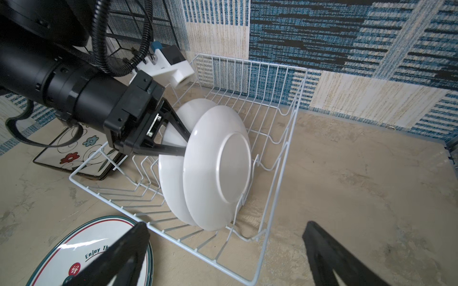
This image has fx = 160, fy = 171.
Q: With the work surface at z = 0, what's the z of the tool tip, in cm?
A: 23.9 cm
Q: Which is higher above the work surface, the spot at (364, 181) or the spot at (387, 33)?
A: the spot at (387, 33)
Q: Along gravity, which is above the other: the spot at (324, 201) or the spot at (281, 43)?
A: the spot at (281, 43)
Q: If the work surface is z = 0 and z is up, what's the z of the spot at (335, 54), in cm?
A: 14.3 cm
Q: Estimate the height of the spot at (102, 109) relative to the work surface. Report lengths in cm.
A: 25.1 cm
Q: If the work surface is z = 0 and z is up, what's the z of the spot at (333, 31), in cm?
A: 18.9 cm
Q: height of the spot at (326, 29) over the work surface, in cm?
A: 19.1 cm
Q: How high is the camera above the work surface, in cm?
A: 34.4 cm
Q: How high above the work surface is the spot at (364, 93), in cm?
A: 6.1 cm
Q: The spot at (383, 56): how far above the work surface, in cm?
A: 15.1 cm
